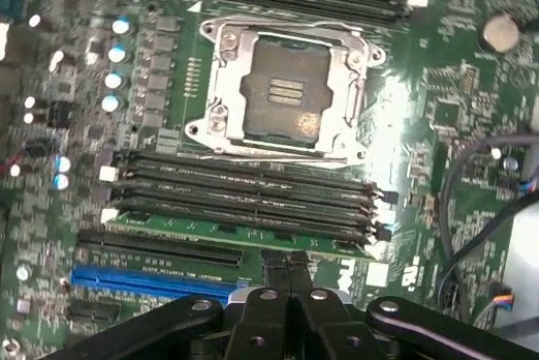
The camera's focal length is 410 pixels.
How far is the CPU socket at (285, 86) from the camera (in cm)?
22.3
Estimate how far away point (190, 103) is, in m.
0.225
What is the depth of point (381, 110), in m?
0.230
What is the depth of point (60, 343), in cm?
22.9
